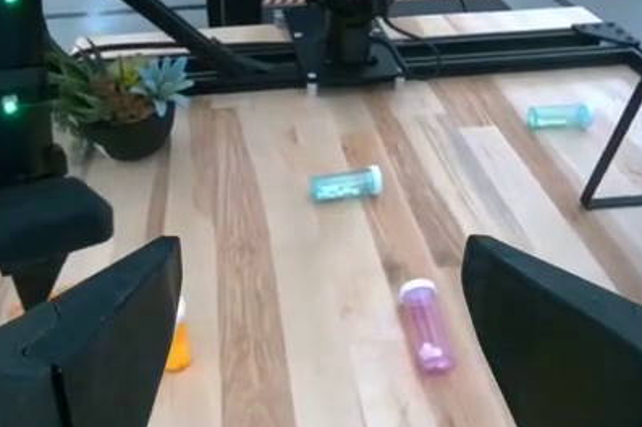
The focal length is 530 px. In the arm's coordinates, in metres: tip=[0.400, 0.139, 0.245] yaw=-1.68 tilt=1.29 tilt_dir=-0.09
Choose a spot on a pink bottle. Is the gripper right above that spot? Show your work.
Pink bottle: pixel (418, 295)
Spot straight below the gripper: below the image
Error right in the image: about 0.078 m
Error up in the image: about 0.177 m
Image right, in the arm's axes = (cos(yaw), sin(yaw)) = (cos(-1.68), sin(-1.68)) = (-0.109, -0.994)
Image up, in the arm's axes = (-sin(yaw), cos(yaw)) = (0.994, -0.109)
Move = error right * image right + error up * image up = 0.078 * (-0.109, -0.994) + 0.177 * (0.994, -0.109) = (0.167, -0.097) m
New position = tip + move = (0.400, 0.139) + (0.167, -0.097) = (0.567, 0.042) m
Length of the move = sqrt(0.167^2 + (-0.097)^2) = 0.193 m
Lined up (within 0.02 m)? 0.193 >= 0.02, so no
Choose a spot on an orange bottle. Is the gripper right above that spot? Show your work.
Orange bottle: pixel (183, 363)
Spot straight below the gripper: below the image
Error right in the image: about -0.089 m
Error up in the image: about 0.131 m
Image right, in the arm's axes = (cos(yaw), sin(yaw)) = (cos(-1.68), sin(-1.68)) = (-0.109, -0.994)
Image up, in the arm's axes = (-sin(yaw), cos(yaw)) = (0.994, -0.109)
Move = error right * image right + error up * image up = -0.089 * (-0.109, -0.994) + 0.131 * (0.994, -0.109) = (0.140, 0.074) m
New position = tip + move = (0.400, 0.139) + (0.140, 0.074) = (0.540, 0.213) m
Length of the move = sqrt(0.140^2 + 0.074^2) = 0.158 m
Lined up (within 0.02 m)? 0.158 >= 0.02, so no
